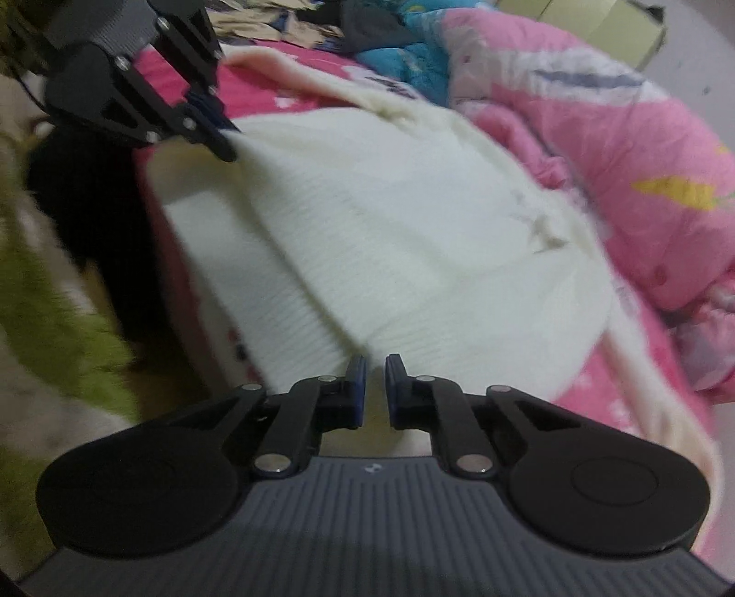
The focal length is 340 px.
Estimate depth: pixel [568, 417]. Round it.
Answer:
about 0.07 metres
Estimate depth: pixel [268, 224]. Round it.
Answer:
about 0.16 metres
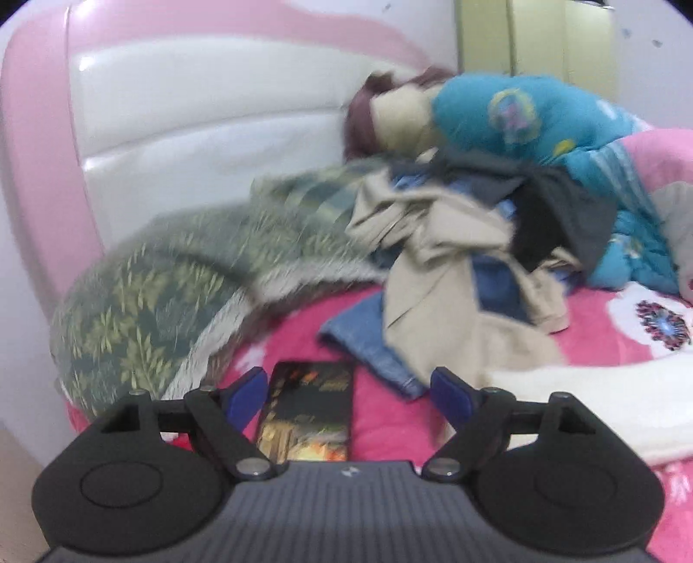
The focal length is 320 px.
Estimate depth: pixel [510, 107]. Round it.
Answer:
about 0.52 metres
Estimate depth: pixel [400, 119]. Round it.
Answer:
about 0.69 metres
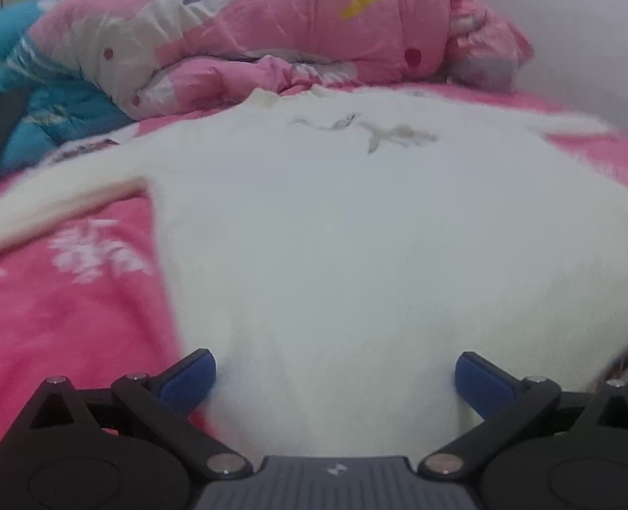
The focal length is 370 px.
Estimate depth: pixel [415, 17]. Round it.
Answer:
about 0.67 metres
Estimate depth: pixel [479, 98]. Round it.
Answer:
about 0.70 metres
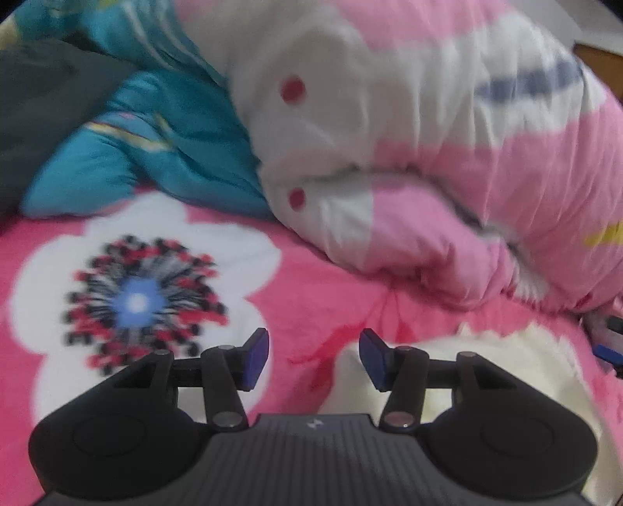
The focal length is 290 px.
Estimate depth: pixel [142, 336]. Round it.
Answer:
about 0.15 metres
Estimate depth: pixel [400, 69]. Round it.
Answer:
about 0.17 metres
